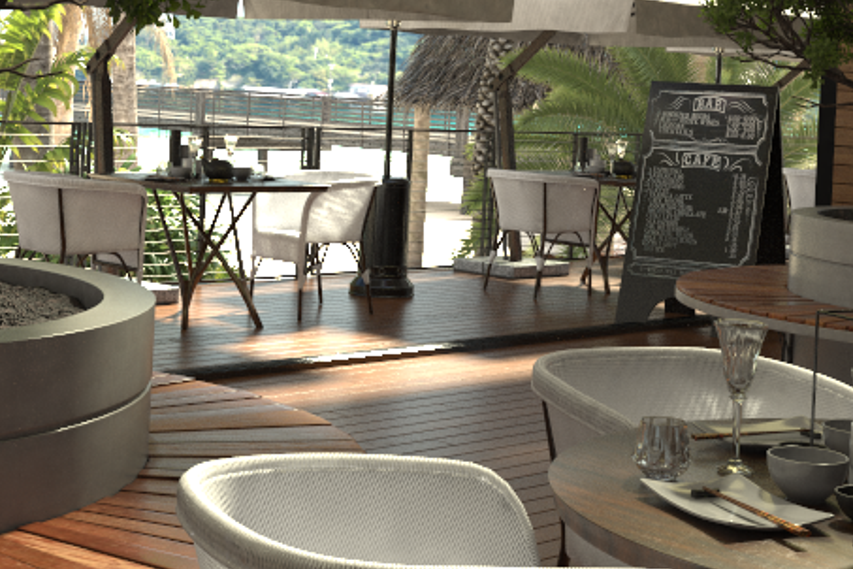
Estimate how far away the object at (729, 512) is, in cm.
229.0
